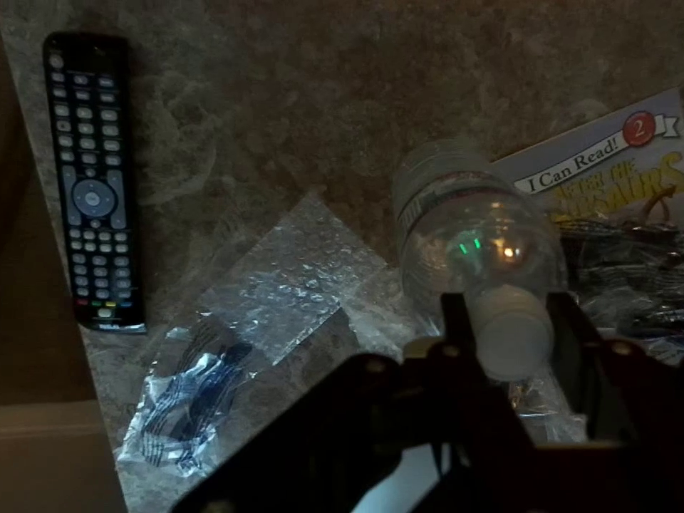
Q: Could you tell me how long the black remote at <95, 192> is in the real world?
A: 0.209 metres
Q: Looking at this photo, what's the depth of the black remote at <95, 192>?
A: 0.360 metres
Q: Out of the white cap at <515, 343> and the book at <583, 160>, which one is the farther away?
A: The book
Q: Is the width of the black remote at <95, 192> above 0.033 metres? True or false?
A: True
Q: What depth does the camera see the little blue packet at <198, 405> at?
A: 0.410 metres
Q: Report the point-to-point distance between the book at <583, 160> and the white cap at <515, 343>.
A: 0.274 metres
